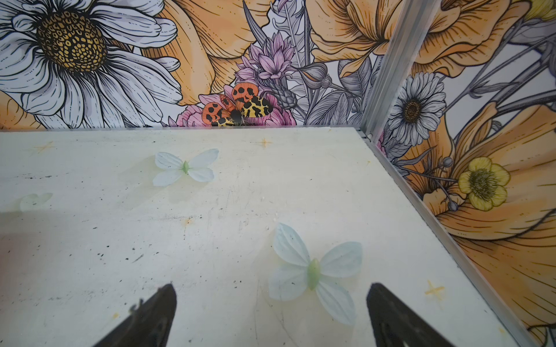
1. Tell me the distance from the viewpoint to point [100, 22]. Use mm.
The camera is 314 millimeters from point [100, 22].
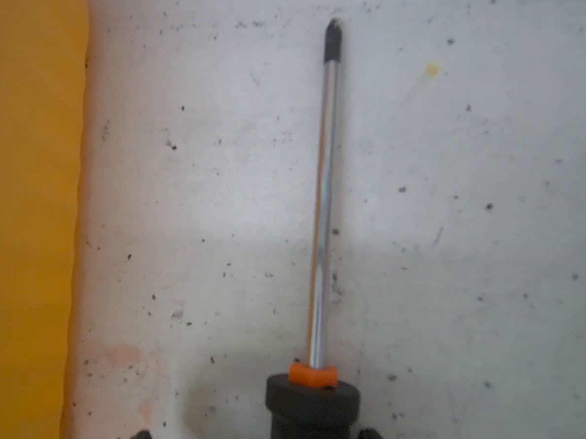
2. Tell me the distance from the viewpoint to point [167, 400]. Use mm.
The camera is 100 millimeters from point [167, 400].
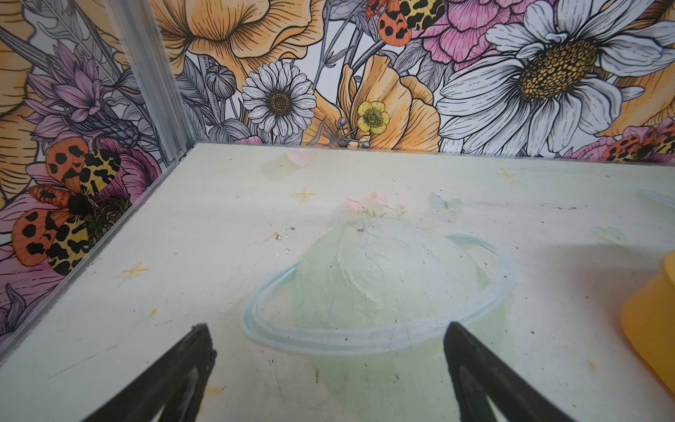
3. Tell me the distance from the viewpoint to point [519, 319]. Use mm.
The camera is 207 millimeters from point [519, 319].
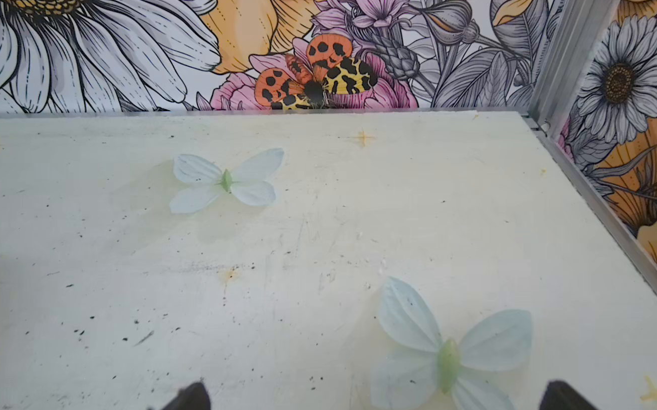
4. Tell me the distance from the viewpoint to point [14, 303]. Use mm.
The camera is 257 millimeters from point [14, 303].
